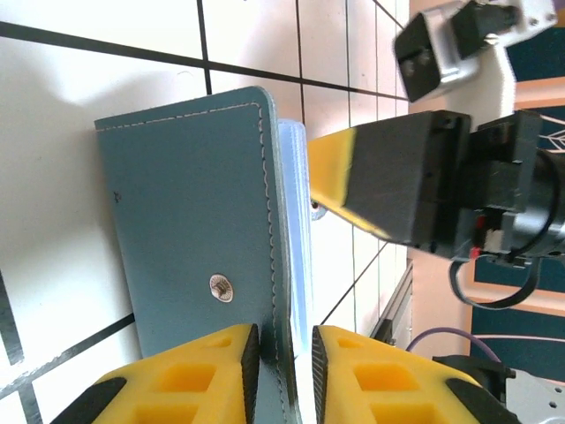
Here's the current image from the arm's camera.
Operator: Work out how far the small metal snap stud at (221,285) is from the camera's viewpoint. (in inches) Answer in JSON.
Robot: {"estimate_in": 4.0}
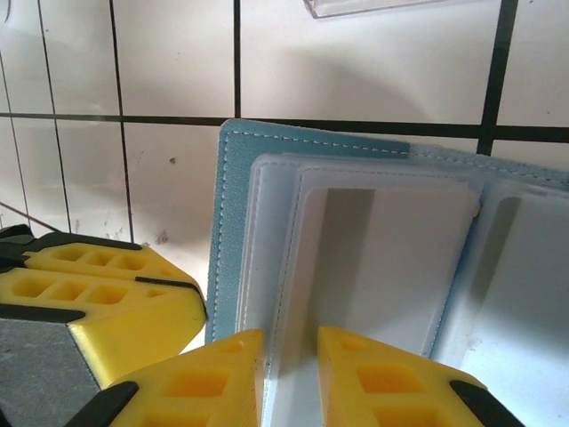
Operator: Work out how far the whitish credit card at (400,258) is from the camera's viewpoint. (in inches) Answer in JSON.
Robot: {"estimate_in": 3.5}
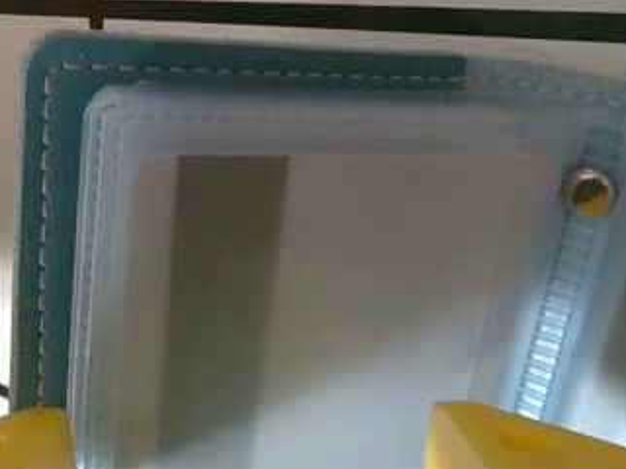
Operator: Work out how far the snap stud at (587,190) is from the camera's viewpoint. (in inches) Answer in JSON.
Robot: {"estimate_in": 4.2}
